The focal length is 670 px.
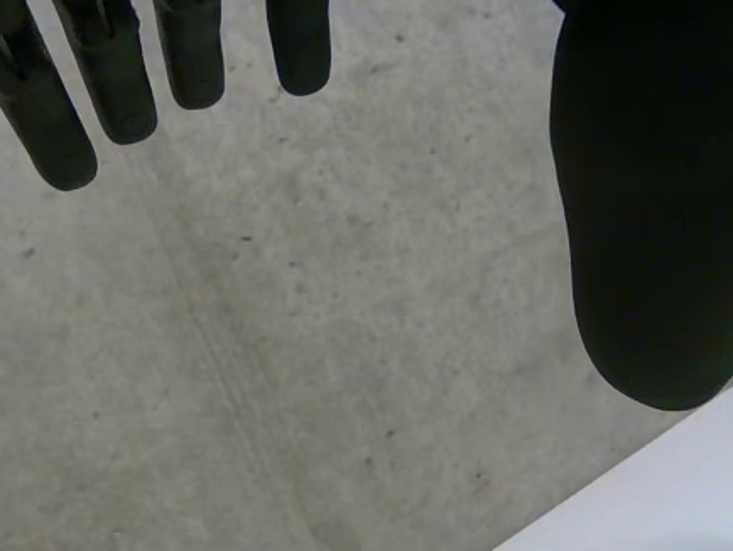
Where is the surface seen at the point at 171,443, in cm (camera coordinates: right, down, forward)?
(-19.2, 16.5, 63.3)

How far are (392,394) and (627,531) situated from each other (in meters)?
0.264

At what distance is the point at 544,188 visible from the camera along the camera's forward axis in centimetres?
88.5

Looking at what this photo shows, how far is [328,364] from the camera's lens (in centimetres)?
71.5

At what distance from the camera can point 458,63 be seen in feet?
2.860

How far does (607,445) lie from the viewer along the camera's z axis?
2.746 feet

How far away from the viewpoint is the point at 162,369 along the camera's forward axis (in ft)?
2.116

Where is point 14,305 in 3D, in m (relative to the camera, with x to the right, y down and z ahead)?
(-0.335, 0.028, 0.601)

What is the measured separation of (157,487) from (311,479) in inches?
6.18

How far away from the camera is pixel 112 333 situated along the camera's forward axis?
0.632 m

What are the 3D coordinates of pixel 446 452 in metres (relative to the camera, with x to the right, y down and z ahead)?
(0.089, 0.199, 0.749)

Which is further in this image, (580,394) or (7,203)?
(580,394)

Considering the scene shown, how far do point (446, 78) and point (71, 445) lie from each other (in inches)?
24.24

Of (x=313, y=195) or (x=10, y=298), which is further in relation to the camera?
(x=313, y=195)

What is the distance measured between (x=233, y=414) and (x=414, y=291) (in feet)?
0.829

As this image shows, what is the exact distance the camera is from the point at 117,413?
0.619 meters

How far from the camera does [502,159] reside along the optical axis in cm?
86.8

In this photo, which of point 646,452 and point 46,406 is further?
point 646,452

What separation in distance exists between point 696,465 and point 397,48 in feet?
1.935

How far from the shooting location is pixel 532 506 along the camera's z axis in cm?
77.8

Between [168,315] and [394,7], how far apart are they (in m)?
0.485
